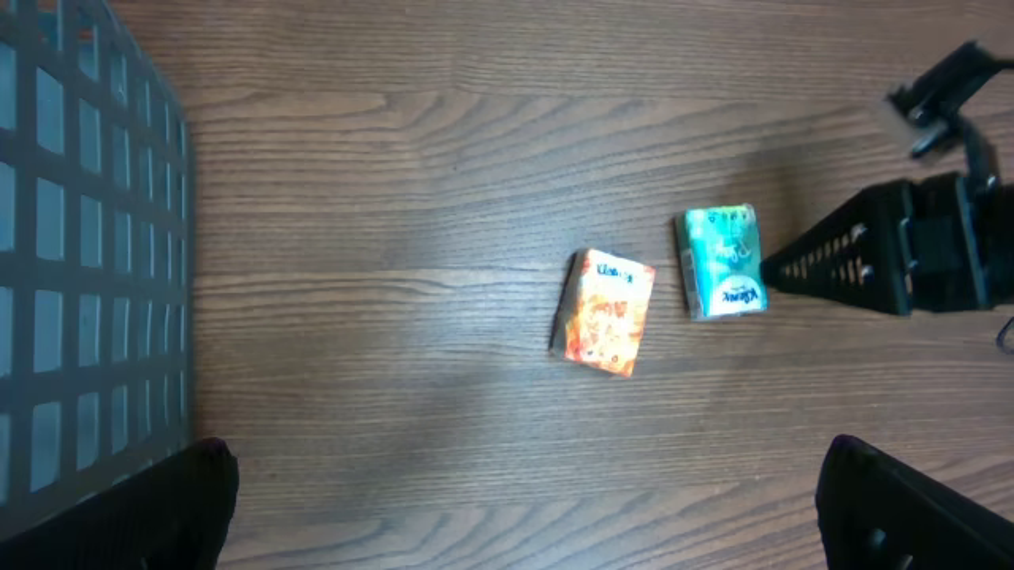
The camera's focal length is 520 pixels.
Q: Pushing the teal packet near (716, 230) from its left side in the image, would it travel toward the edge or the middle of the photo? Answer in JSON.
A: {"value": "the edge"}
Q: Does the teal packet near (716, 230) fall inside the left half of the frame? Answer in JSON.
A: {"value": "no"}
